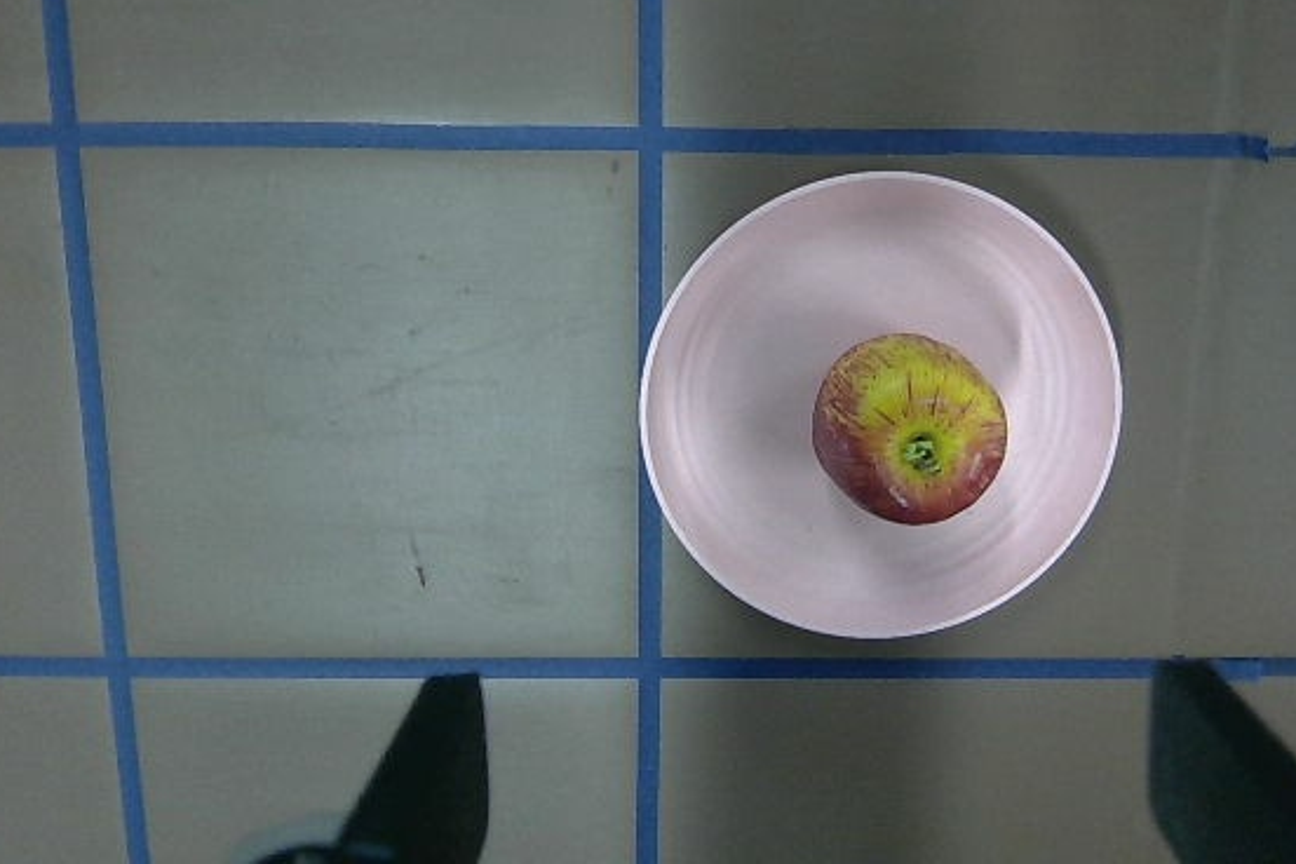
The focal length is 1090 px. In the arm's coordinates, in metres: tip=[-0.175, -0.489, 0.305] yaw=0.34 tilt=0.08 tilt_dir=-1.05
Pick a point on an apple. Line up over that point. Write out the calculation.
Apple: at (907, 428)
Spot straight below the gripper: (744, 310)
Offset right in the picture ≈ 0.058 m
Offset up in the picture ≈ -0.032 m
Picture right, in the arm's axes = (cos(yaw), sin(yaw)) = (cos(0.34), sin(0.34)) = (0.943, 0.333)
Picture up, in the arm's axes = (-sin(yaw), cos(yaw)) = (-0.333, 0.943)
Move = offset right × picture right + offset up × picture up = 0.058 × (0.943, 0.333) + (-0.032) × (-0.333, 0.943) = (0.065, -0.011) m
Goal = tip + move = (-0.175, -0.489) + (0.065, -0.011) = (-0.110, -0.500) m
Distance to move = √(0.065² + (-0.011)²) = 0.066 m
Lined up already (within 0.02 m)? 0.066 ≥ 0.02, so no
